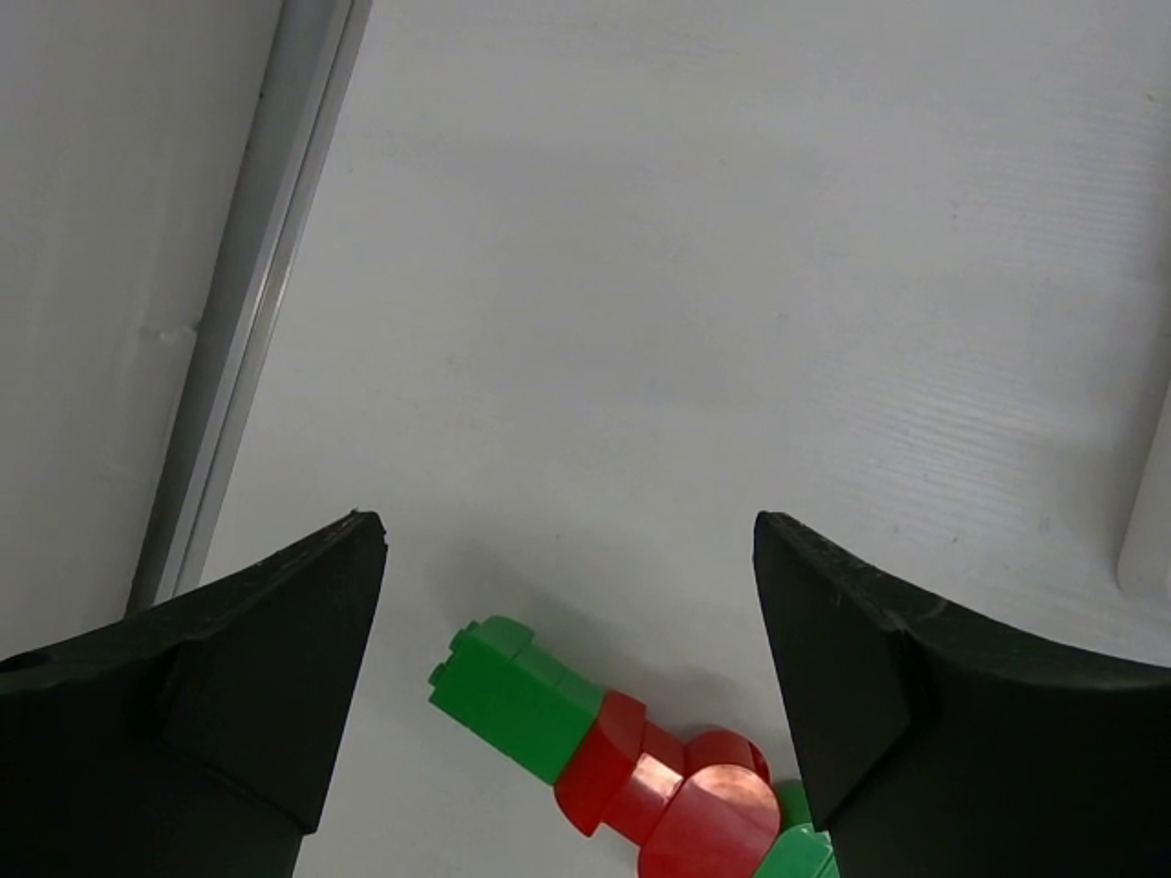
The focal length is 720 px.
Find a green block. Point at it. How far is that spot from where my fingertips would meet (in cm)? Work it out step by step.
Where the fingertips would meet: pixel (562, 527), depth ≈ 14.9 cm
Green block: pixel (502, 686), depth ≈ 27.3 cm
Ahead = object depth - fingertip depth = 27.3 - 14.9 = 12.4 cm
Right of the fingertips ≈ -2.8 cm
Down from the fingertips ≈ 7.5 cm
Straight-line distance = √(ahead² + right² + down²) = √(12.4² + (-2.8)² + 7.5²) = 14.8 cm
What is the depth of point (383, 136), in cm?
36.6
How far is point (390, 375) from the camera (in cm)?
35.2
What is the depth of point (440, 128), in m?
0.36
